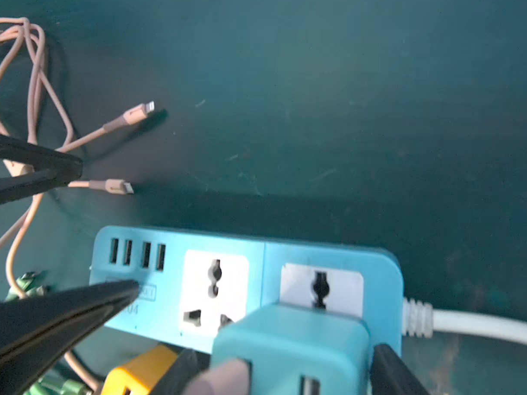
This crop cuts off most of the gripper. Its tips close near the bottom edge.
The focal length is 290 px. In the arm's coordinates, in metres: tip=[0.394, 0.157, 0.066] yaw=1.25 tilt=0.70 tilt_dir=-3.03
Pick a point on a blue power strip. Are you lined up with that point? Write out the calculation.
Blue power strip: pixel (249, 248)
Going straight down, the gripper lands at: (280, 369)
Offset right in the image ~ -0.022 m
Offset up in the image ~ 0.037 m
Image right, in the arm's axes = (cos(yaw), sin(yaw)) = (cos(1.25), sin(1.25)) = (0.315, 0.949)
Image up, in the arm's axes = (-sin(yaw), cos(yaw)) = (-0.949, 0.315)
Move = offset right * image right + offset up * image up = -0.022 * (0.315, 0.949) + 0.037 * (-0.949, 0.315) = (-0.042, -0.009) m
Target = tip + move = (0.394, 0.157) + (-0.042, -0.009) = (0.352, 0.148) m
Length of the move = sqrt((-0.042)**2 + (-0.009)**2) = 0.043 m
Lined up (within 0.02 m)? 0.043 >= 0.02, so no
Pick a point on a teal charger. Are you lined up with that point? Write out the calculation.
Teal charger: pixel (294, 373)
Going straight down, the gripper lands at: (280, 369)
Offset right in the image ~ 0.009 m
Offset up in the image ~ 0.005 m
Image right, in the arm's axes = (cos(yaw), sin(yaw)) = (cos(1.25), sin(1.25)) = (0.315, 0.949)
Image up, in the arm's axes = (-sin(yaw), cos(yaw)) = (-0.949, 0.315)
Move = offset right * image right + offset up * image up = 0.009 * (0.315, 0.949) + 0.005 * (-0.949, 0.315) = (-0.002, 0.010) m
Target = tip + move = (0.394, 0.157) + (-0.002, 0.010) = (0.392, 0.167) m
Length of the move = sqrt((-0.002)**2 + 0.010**2) = 0.010 m
Lined up (within 0.02 m)? 0.010 < 0.02, so yes
